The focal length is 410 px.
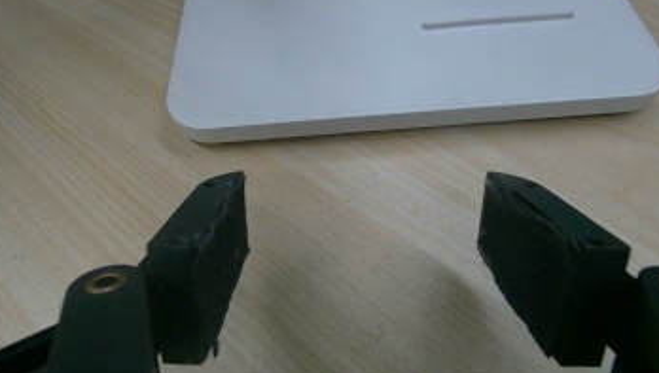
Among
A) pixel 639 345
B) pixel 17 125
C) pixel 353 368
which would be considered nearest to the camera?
pixel 639 345

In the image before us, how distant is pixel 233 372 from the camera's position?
0.105 m

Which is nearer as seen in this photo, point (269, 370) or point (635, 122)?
point (269, 370)

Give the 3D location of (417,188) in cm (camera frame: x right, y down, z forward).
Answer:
(2.8, 0.0, 13.1)

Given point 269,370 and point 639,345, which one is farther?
point 269,370

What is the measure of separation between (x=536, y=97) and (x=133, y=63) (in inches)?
6.11

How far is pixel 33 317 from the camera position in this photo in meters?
0.115

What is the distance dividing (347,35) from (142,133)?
0.083 m

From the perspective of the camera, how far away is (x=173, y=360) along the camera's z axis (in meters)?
0.070

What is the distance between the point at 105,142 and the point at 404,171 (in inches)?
4.19

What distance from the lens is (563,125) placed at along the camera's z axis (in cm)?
14.2

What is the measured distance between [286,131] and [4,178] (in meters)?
0.100

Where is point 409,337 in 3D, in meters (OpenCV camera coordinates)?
(0.021, 0.039, 0.108)

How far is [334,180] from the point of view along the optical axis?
0.439 feet

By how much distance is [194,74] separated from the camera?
5.71 inches

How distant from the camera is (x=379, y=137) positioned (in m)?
0.142

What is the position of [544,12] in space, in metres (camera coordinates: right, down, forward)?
(0.083, -0.067, 0.155)

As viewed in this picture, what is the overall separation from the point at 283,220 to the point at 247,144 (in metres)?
0.033

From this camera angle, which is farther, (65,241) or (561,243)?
(65,241)

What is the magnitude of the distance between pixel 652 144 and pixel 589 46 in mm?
40

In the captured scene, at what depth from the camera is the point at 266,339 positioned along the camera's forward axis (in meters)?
0.109

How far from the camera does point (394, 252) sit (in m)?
0.120

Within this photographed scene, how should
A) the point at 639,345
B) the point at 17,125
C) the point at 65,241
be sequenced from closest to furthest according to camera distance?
1. the point at 639,345
2. the point at 65,241
3. the point at 17,125
